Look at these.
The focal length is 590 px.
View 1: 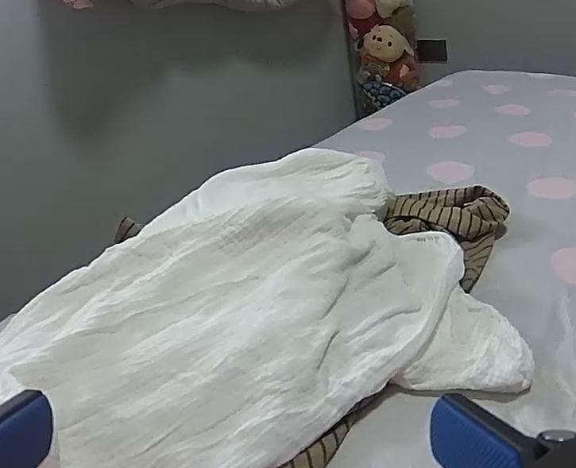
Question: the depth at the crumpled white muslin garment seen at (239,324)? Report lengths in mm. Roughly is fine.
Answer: 485

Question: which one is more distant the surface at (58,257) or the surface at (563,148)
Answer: surface at (58,257)

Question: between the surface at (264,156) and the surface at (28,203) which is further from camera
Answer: surface at (264,156)

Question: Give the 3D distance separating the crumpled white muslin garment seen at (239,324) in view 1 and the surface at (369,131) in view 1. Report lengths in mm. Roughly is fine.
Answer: 642

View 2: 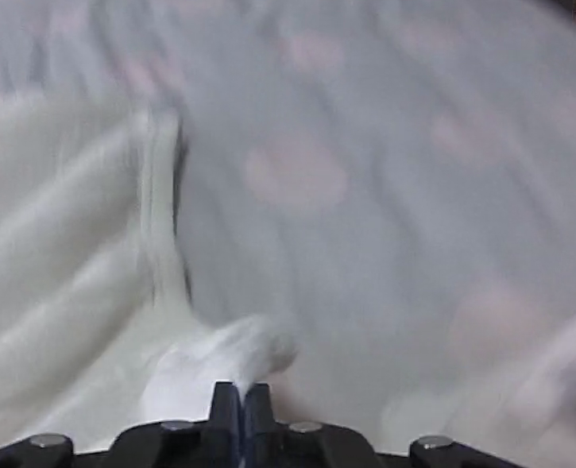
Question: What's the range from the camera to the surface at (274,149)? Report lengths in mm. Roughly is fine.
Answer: 432

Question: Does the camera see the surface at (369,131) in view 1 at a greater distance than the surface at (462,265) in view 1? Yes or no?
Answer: yes

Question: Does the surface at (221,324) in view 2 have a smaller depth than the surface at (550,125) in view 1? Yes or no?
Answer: yes

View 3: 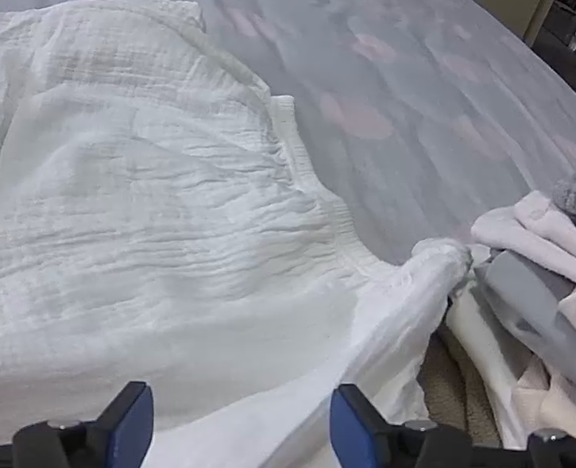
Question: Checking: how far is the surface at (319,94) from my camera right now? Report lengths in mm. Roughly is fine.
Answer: 544

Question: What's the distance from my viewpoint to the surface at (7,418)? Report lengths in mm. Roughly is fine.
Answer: 218

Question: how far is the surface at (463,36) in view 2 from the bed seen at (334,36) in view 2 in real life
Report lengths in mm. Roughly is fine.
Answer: 160

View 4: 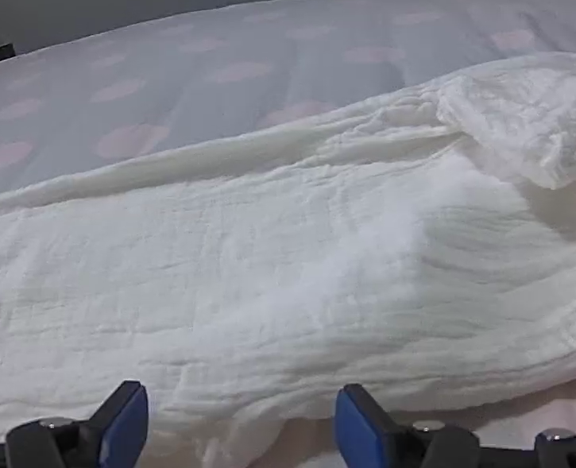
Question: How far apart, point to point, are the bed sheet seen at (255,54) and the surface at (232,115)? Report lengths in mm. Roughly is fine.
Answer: 216

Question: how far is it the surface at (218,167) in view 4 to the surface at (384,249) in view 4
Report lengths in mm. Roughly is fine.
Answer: 184

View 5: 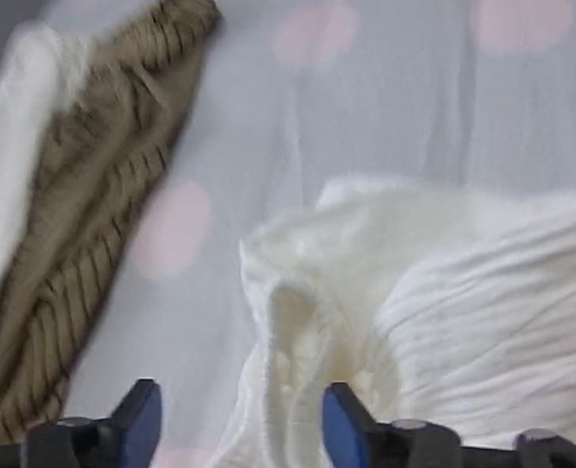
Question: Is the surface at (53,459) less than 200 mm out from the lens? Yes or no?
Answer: yes

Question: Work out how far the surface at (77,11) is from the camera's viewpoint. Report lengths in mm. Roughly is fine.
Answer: 712

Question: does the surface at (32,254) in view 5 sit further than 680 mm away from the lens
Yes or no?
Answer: no

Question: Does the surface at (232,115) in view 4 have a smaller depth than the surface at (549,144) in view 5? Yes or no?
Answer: no

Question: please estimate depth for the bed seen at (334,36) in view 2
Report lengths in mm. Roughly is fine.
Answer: 593

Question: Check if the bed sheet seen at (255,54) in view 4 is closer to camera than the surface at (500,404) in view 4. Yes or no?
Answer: no

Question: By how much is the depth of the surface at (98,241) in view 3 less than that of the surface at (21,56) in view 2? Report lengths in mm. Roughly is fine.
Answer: 220

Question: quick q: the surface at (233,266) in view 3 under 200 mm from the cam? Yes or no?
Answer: no

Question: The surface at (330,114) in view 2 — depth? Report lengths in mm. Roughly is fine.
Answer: 475

